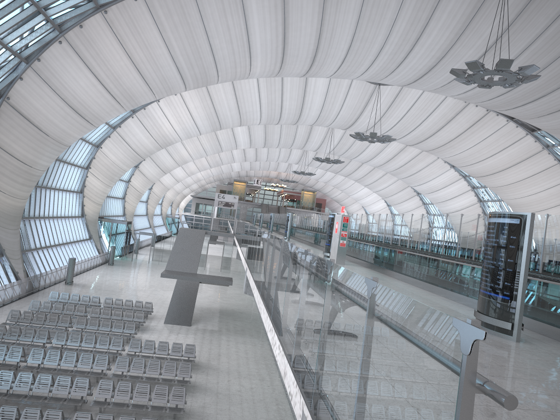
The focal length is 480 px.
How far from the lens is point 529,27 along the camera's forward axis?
2618 centimetres

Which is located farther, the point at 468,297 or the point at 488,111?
the point at 488,111

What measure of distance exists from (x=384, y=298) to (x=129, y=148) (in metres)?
45.7

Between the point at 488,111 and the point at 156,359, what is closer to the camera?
the point at 156,359

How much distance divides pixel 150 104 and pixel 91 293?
17.9m

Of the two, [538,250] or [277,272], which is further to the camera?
[538,250]

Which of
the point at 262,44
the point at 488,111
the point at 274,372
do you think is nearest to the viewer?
the point at 274,372

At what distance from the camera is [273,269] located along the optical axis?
22.1 feet

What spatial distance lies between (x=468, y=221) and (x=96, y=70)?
20.9 meters

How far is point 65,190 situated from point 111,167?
6189 millimetres

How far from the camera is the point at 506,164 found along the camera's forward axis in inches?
1906

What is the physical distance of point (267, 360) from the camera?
71.4 feet

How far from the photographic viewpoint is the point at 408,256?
14.3 m

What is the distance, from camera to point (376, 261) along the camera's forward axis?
56.1 feet

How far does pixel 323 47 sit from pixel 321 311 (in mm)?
27199

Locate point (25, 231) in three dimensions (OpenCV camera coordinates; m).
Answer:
(-16.82, 1.39, 32.05)

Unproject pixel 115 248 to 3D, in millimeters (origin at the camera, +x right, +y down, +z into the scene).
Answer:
(-17261, 4050, 50941)

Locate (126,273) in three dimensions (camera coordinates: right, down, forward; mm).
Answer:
(-13269, 5511, 41952)

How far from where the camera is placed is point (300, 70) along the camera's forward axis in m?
31.8

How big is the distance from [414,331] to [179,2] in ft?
82.6

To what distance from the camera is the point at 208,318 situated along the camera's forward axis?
28.8m

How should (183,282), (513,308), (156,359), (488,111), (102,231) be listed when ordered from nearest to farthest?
(513,308) → (156,359) → (183,282) → (488,111) → (102,231)

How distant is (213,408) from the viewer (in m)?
15.6
